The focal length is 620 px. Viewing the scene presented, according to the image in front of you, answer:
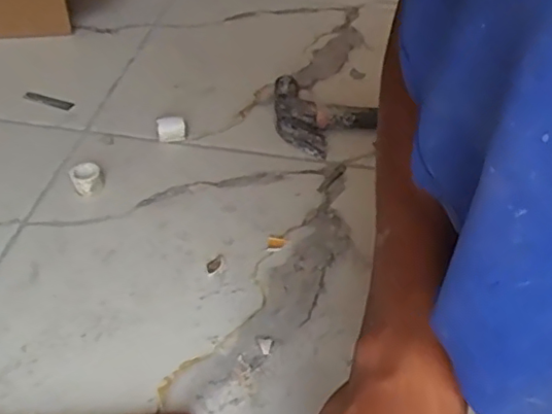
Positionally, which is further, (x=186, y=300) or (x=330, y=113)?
(x=330, y=113)

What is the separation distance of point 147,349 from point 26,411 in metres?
0.087

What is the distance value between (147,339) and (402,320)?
0.776 feet

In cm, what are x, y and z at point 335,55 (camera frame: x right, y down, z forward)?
(7.7, -19.4, 80.7)

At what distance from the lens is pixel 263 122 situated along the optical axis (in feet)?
2.239

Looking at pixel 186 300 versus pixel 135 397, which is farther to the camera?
pixel 186 300

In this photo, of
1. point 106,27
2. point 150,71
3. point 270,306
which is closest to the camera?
point 270,306

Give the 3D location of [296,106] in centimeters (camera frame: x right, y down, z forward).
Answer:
(2.2, -10.5, 66.0)

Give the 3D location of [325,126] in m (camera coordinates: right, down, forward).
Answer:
(0.053, -0.085, 0.659)

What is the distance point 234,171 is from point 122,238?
0.442 ft

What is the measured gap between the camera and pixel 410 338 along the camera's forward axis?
27.2 cm

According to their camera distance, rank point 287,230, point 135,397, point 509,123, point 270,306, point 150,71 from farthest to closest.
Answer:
point 150,71
point 287,230
point 270,306
point 135,397
point 509,123

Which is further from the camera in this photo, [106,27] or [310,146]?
[106,27]

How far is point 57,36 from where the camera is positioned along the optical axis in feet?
2.584

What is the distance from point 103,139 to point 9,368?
27.6cm

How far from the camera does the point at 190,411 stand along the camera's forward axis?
40.9cm

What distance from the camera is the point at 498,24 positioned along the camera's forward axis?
12.0 cm

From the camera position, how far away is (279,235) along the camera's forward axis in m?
0.542

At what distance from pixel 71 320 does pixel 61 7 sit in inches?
17.08

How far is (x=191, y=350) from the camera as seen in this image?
447 mm

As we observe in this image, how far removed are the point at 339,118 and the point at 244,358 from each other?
313mm

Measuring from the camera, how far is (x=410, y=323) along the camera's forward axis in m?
0.273

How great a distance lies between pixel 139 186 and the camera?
1.903ft
